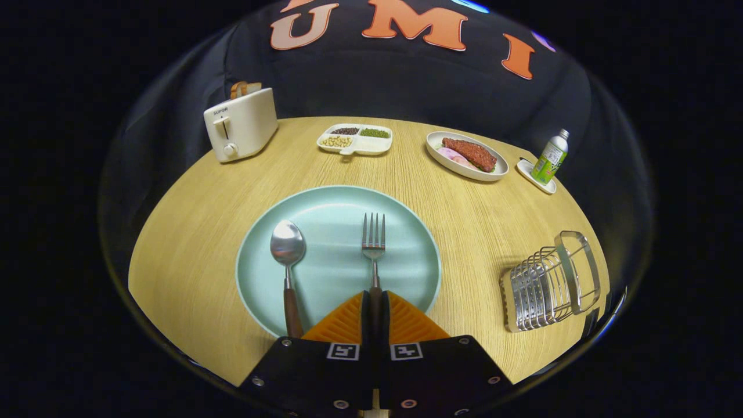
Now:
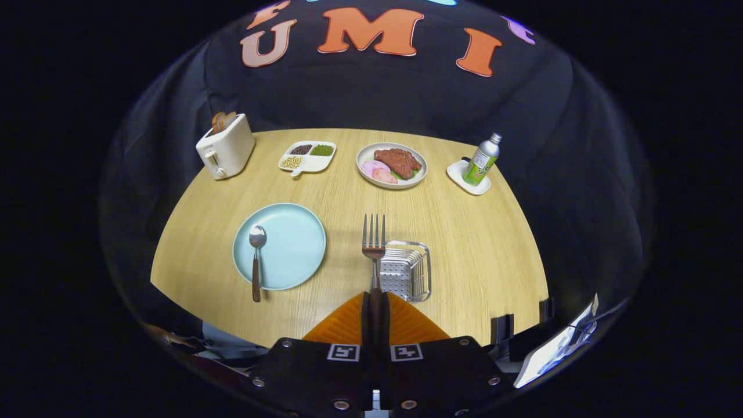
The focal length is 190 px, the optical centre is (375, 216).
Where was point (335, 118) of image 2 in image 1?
[376, 108]
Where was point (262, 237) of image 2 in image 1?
[299, 243]
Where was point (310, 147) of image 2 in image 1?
[356, 130]
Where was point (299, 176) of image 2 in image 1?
[350, 157]
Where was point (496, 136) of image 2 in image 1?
[564, 131]
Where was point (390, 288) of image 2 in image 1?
[527, 309]
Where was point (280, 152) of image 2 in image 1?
[316, 133]
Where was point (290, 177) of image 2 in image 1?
[336, 160]
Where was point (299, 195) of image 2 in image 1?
[357, 181]
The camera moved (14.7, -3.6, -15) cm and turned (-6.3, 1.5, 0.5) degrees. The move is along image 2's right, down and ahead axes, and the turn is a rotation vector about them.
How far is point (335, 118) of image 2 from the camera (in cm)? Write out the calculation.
Match in image 1: (376, 108)
Lens distortion: too large to triangulate
Depth by eye ≈ 66.0 cm
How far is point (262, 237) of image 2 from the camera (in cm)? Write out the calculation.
Match in image 1: (299, 243)
Lens distortion: too large to triangulate
Depth by eye ≈ 34.1 cm
